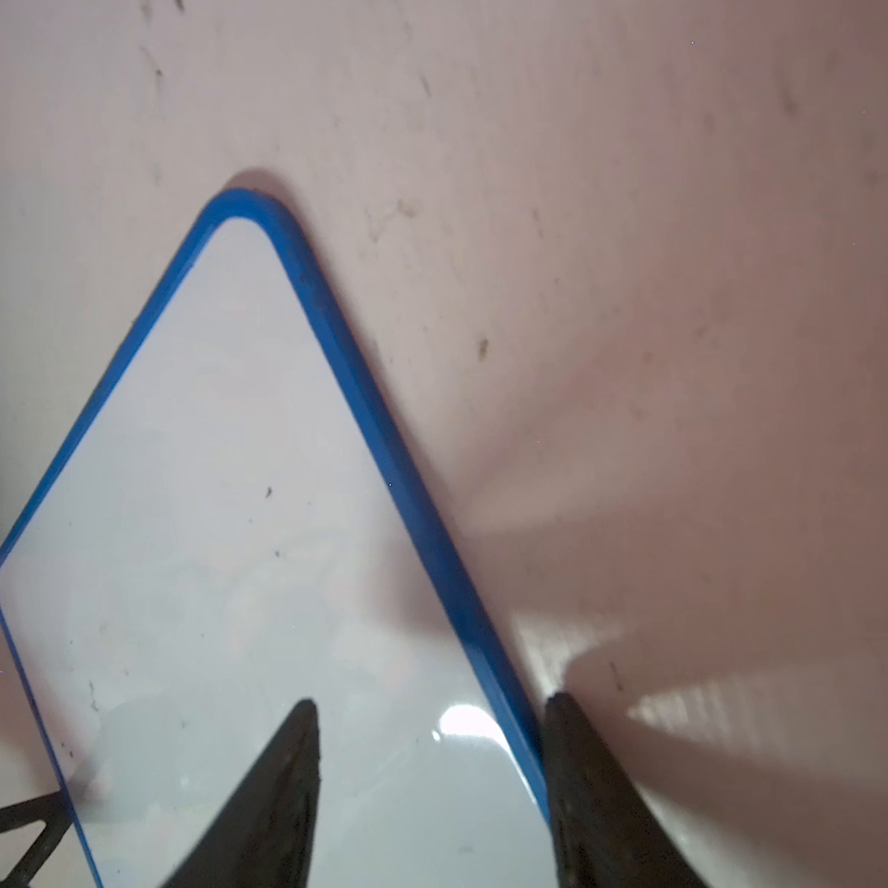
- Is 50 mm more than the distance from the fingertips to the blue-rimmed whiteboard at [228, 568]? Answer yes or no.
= no
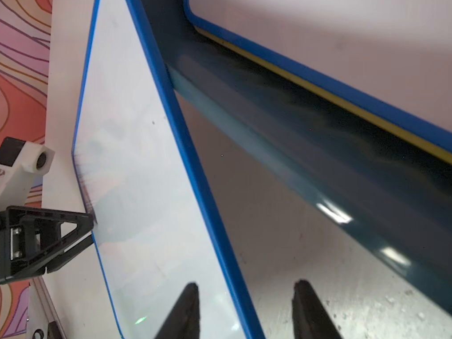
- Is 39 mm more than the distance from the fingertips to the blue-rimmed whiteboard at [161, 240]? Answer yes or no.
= no
